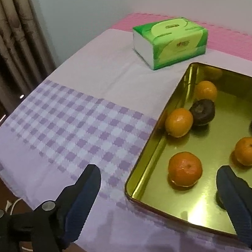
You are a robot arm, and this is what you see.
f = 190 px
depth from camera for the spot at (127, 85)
341 millimetres
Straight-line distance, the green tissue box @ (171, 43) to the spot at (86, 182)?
307 millimetres
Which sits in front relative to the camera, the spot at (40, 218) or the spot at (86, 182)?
The spot at (40, 218)
